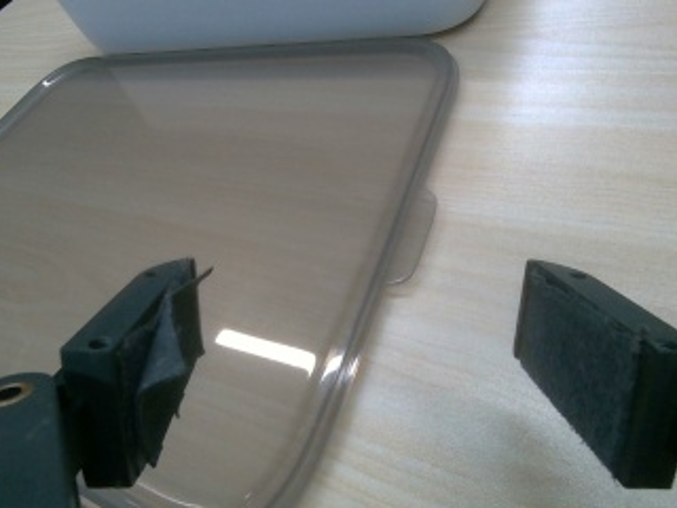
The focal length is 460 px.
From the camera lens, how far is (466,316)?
0.509ft

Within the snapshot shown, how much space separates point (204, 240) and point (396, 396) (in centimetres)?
11.3

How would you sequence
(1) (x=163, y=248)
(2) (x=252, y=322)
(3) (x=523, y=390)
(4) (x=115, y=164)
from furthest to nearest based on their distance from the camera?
(4) (x=115, y=164), (1) (x=163, y=248), (2) (x=252, y=322), (3) (x=523, y=390)

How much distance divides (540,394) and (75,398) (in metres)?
0.123

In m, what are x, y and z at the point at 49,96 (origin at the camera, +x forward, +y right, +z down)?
(0.337, -0.219, -0.120)

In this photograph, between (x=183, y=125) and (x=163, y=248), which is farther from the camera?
(x=183, y=125)

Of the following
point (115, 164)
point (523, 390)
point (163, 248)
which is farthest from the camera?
point (115, 164)

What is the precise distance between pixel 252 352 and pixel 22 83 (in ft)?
1.152

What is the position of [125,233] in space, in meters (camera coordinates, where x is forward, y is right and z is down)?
(0.226, -0.107, -0.010)

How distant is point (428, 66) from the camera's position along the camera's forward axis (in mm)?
230

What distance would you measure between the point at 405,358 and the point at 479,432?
3.1 cm

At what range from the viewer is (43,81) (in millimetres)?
352

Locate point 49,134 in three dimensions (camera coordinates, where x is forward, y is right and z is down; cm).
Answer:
(30.4, -19.8, -8.2)

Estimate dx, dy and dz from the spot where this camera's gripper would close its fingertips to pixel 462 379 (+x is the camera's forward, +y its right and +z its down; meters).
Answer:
(0.032, 0.035, 0.033)

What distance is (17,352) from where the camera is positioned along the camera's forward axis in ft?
0.666

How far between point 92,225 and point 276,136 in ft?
0.356

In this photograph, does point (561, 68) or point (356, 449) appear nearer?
point (356, 449)

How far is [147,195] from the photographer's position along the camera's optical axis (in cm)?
23.7

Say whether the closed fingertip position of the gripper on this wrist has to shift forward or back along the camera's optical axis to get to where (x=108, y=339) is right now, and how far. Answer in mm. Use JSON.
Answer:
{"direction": "back", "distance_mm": 47}

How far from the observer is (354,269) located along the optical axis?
177 mm

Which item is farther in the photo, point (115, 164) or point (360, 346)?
point (115, 164)

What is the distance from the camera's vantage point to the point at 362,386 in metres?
0.152

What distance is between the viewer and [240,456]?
0.492 feet

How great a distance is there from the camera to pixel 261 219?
0.205 metres

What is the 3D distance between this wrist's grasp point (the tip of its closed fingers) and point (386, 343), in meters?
0.052

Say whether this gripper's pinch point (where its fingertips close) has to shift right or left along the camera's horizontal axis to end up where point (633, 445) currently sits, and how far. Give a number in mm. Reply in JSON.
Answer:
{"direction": "right", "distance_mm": 42}

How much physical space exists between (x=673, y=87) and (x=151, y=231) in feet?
0.757
